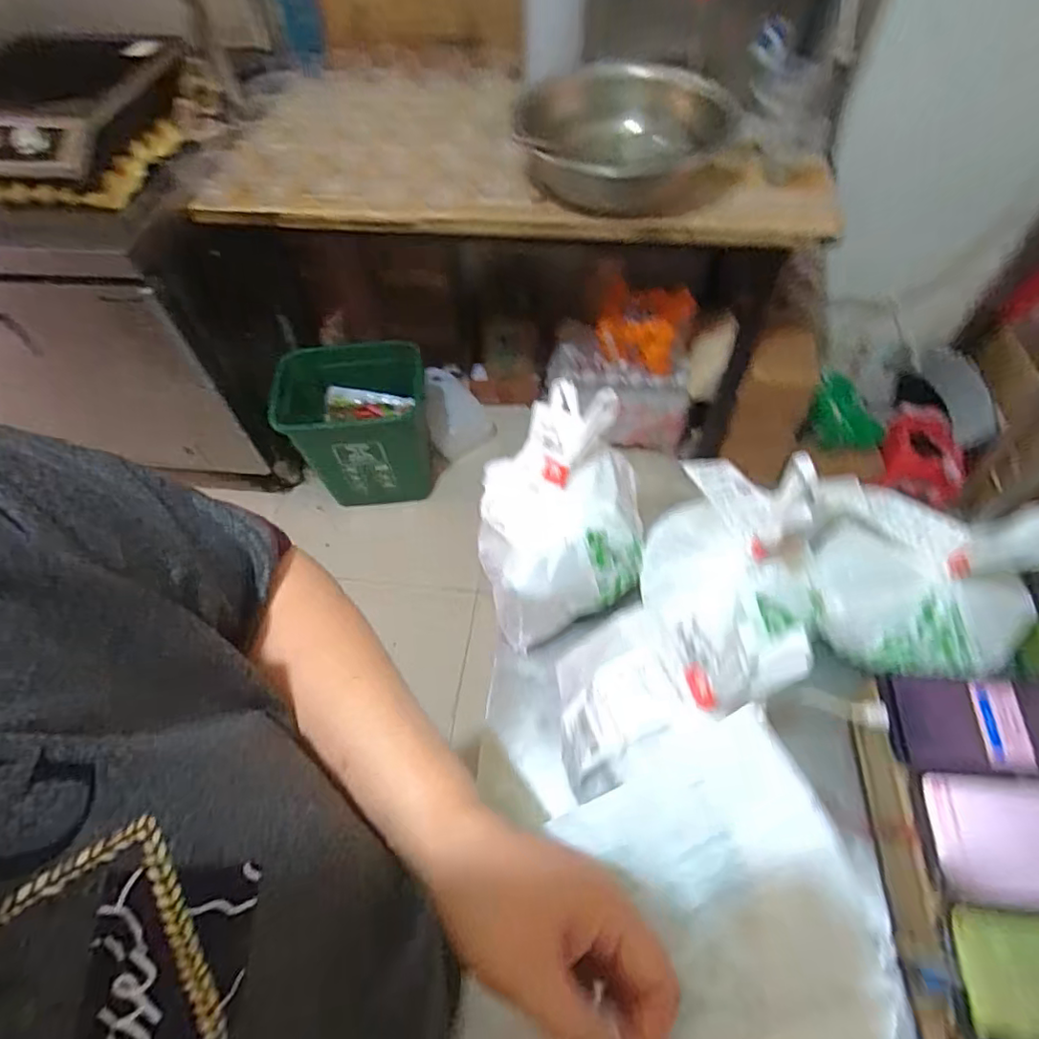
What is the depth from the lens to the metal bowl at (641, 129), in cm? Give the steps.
Edge pixels: (512, 126), (740, 126)
Real size across the line of sight: about 40.6 cm
Size in the image = 740 - 512 = 228 px
Focal length: about 600 px
Depth = focal length * real size / size in the image = 600 * 40.6 / 228 = 106.8 cm
